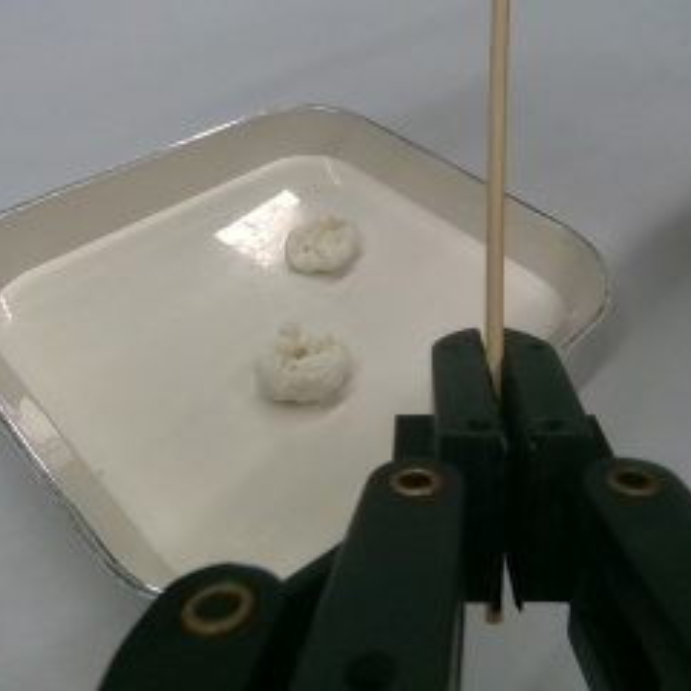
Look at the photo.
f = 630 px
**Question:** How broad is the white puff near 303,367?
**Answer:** 2.3 cm or so.

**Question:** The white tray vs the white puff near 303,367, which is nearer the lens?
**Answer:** Should be the white puff.

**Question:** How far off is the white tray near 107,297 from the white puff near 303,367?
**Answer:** About 7.4 cm.

